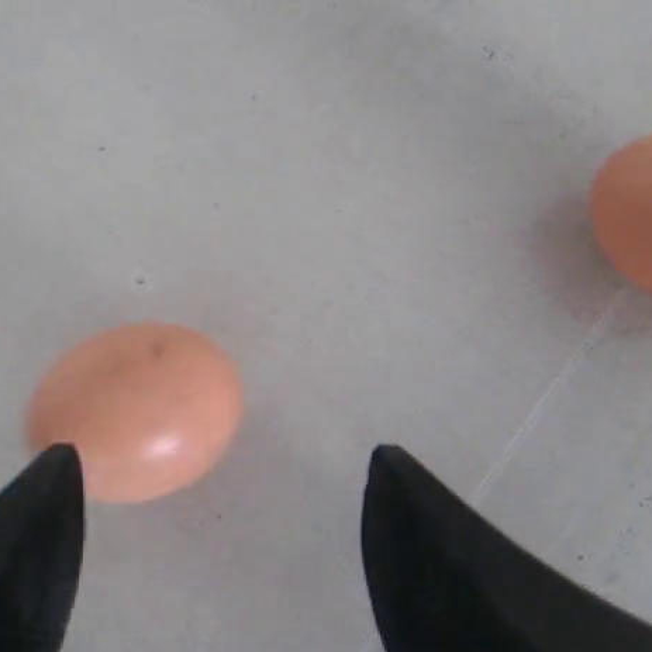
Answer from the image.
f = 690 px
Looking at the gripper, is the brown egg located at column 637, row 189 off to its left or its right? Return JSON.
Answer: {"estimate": "right"}
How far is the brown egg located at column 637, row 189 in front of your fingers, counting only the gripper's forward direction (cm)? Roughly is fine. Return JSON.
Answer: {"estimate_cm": 7}
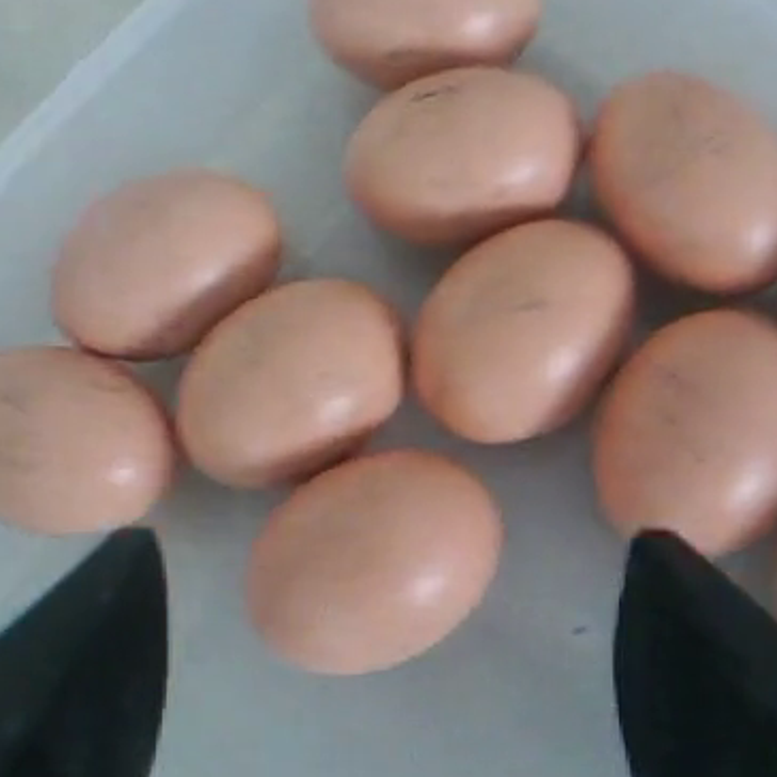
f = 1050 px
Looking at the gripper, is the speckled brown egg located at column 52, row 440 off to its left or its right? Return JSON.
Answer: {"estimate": "left"}
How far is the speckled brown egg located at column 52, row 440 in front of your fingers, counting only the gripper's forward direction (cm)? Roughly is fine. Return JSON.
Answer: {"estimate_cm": 10}
